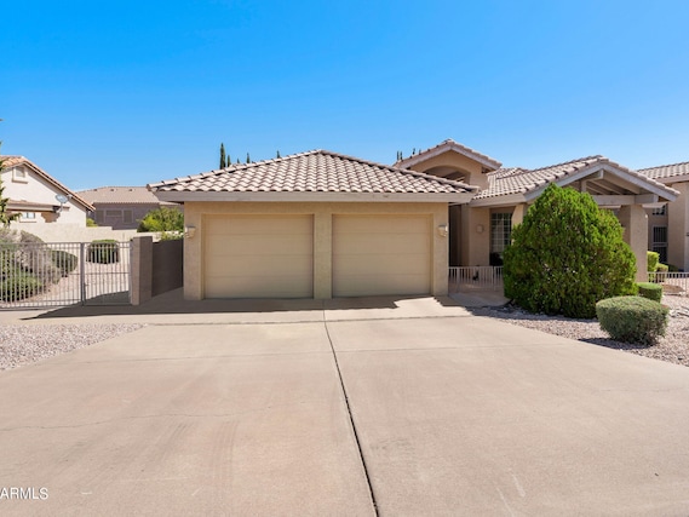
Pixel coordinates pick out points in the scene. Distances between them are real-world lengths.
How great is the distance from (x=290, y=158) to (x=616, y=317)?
1135 centimetres

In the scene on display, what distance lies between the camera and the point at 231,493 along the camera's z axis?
312 centimetres

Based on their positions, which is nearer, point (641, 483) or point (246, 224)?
point (641, 483)

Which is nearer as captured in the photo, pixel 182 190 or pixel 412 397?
pixel 412 397

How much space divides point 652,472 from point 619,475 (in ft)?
0.92

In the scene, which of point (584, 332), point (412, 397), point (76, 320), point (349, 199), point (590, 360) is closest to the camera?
point (412, 397)

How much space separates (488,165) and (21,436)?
17.8 m

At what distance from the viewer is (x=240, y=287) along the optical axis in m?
12.3

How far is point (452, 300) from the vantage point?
12.0m

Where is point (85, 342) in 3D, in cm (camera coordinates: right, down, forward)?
(-471, 152, 782)

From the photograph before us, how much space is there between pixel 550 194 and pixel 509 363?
6025mm

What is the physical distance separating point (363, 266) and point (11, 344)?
8.32 metres

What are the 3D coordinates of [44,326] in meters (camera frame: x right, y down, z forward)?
(-6.45, 1.46, 9.25)

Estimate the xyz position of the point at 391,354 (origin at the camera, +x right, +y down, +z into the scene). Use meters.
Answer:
(0.76, 1.53, 6.82)

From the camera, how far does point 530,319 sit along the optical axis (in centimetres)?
976

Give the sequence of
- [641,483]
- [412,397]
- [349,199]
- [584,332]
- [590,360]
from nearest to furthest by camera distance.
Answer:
1. [641,483]
2. [412,397]
3. [590,360]
4. [584,332]
5. [349,199]

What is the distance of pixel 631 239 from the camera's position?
47.2ft

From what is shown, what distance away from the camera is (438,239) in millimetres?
12605

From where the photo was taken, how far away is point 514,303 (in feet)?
37.1

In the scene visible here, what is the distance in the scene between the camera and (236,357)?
264 inches

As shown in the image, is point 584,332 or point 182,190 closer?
point 584,332

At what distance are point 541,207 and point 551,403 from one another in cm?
698

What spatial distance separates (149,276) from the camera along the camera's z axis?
12.2 meters
